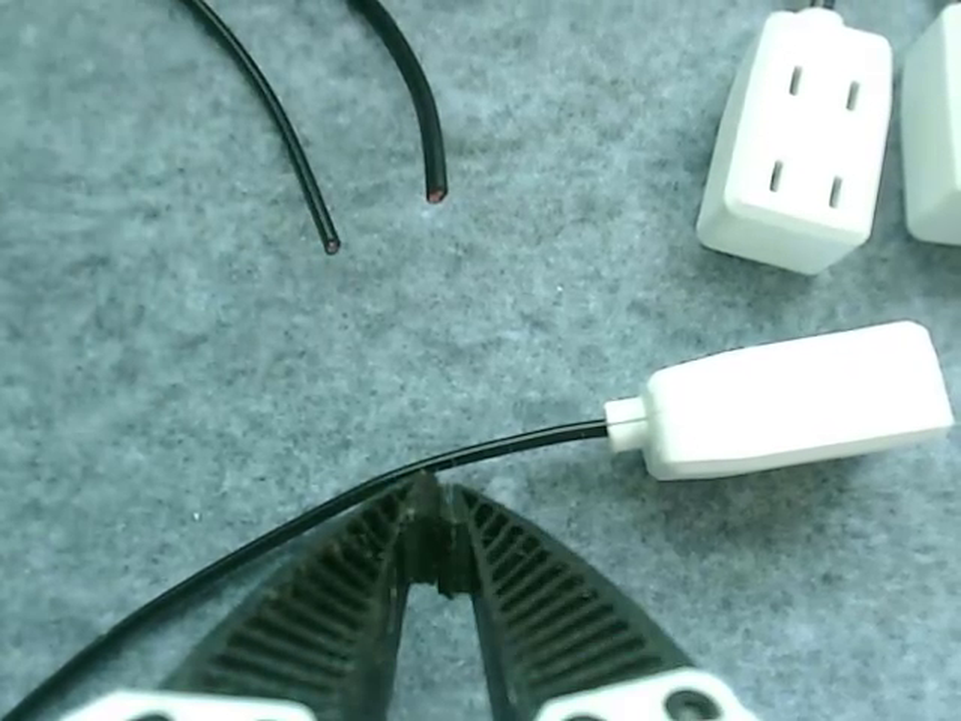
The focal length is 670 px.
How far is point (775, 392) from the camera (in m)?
0.121
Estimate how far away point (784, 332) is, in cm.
14.6
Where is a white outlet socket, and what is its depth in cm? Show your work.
Position in the image: (793, 143)
Edge pixels: (721, 120), (884, 156)
Apparent size = √((884 − 721)² + (156 − 120)²) = 167 px
Actual size ≈ 3.2 cm
Distance from the camera = focal length × actual size ÷ apparent size = 670 × 3.2 ÷ 167 = 12.8 cm
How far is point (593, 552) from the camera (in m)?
0.138
